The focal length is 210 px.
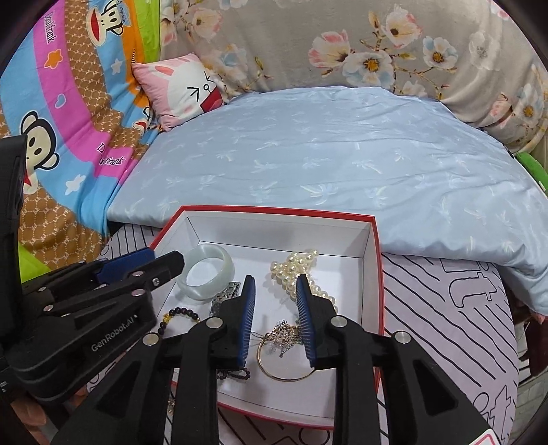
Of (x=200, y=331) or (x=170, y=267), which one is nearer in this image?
(x=200, y=331)

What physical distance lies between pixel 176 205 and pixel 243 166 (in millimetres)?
134

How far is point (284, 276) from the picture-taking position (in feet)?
0.685

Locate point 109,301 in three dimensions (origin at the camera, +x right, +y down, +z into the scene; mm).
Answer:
(-72, 31, 67)

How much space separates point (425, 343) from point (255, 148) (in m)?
0.422

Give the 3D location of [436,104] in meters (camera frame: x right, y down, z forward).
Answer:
(0.685, -0.538, 0.584)

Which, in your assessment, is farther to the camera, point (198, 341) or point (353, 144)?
point (353, 144)

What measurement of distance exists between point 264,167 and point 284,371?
30.1cm

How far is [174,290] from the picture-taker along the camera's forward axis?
0.774 ft

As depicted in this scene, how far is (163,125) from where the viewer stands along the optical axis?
659 mm

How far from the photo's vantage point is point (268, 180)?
1.041ft

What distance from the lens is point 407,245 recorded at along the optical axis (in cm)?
20.7

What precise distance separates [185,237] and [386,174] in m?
0.313

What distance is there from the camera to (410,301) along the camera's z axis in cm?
18.2

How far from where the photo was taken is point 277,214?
0.222m

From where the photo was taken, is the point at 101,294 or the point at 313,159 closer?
the point at 101,294

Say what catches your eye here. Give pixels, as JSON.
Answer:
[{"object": "gold hoop", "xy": [284, 363]}, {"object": "silver chain", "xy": [283, 337]}, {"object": "pale jade bangle", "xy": [208, 269]}, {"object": "pearl string", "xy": [302, 267]}]

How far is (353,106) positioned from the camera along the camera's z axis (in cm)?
60.0
